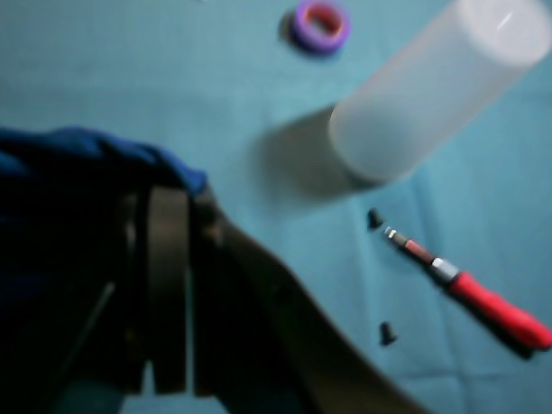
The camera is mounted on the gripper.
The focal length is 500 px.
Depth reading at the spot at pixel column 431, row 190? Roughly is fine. Around 17 inches.
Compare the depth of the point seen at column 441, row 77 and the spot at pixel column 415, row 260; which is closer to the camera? The point seen at column 441, row 77.
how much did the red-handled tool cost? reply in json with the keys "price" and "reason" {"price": null, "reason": "can't tell what it cost from a photo"}
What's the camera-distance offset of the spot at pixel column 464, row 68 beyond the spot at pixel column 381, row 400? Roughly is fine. Around 10 inches.
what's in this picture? a blurry view of a teal cloth with a translucent white cylindrical container, a red-handled tool, a purple ring-shaped item and two small black pieces on it, plus something dark and blue at the left.
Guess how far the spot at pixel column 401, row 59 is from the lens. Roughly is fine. Around 14 inches.
